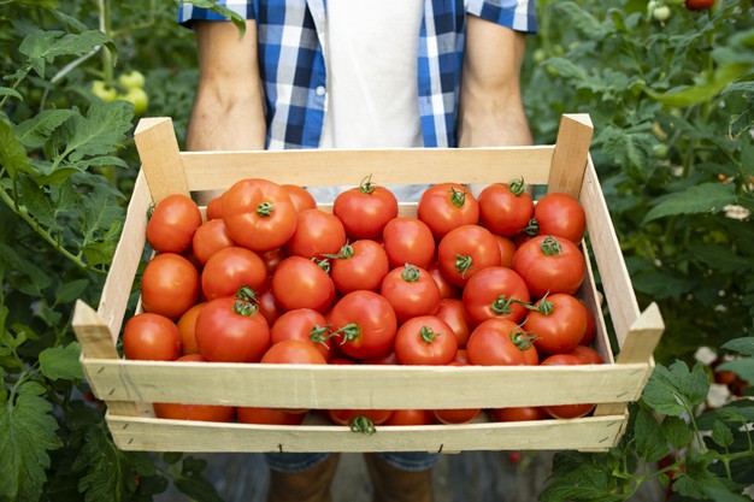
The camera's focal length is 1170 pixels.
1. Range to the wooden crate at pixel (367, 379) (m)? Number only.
1.036
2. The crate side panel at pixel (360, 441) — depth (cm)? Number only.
109.6
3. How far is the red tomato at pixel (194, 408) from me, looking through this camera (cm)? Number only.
110.1
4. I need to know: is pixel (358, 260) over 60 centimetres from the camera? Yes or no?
yes
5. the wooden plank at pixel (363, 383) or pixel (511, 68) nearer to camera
wooden plank at pixel (363, 383)
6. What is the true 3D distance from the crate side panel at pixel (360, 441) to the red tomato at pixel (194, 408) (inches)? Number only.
6.3
